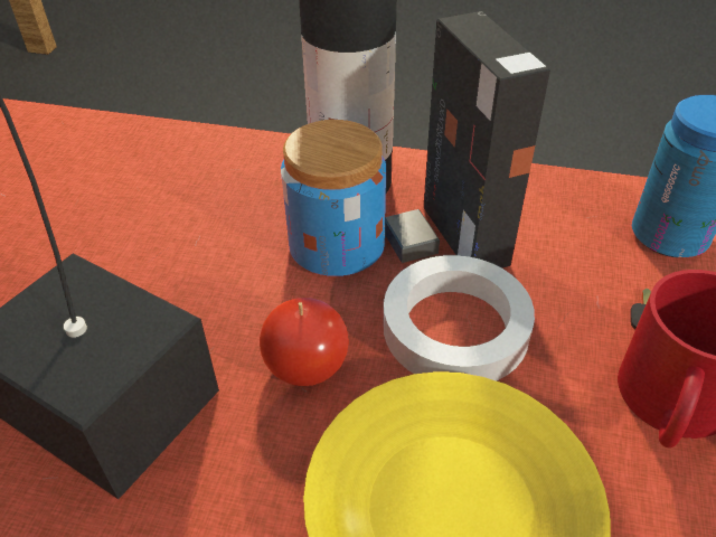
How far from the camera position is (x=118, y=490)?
420 millimetres

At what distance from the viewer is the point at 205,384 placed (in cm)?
46.2

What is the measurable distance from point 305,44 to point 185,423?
0.301 m

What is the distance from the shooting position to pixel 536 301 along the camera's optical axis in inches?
21.34

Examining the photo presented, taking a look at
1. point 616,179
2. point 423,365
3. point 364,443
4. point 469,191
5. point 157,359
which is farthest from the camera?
point 616,179

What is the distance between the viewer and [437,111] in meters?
0.541

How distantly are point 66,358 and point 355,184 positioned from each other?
0.226m

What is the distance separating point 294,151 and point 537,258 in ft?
0.730

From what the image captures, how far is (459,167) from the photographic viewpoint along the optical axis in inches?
20.85

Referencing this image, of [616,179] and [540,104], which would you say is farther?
[616,179]

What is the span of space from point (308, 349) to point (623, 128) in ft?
5.786

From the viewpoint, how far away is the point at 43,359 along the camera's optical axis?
404 mm

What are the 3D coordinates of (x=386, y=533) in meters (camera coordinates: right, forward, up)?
(0.017, 0.405, -0.156)

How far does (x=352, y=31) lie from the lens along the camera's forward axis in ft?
1.685

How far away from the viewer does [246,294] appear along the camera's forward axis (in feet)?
1.806

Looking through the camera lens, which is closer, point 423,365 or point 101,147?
point 423,365

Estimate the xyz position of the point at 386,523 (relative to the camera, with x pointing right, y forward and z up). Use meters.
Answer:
(0.017, 0.409, -0.151)

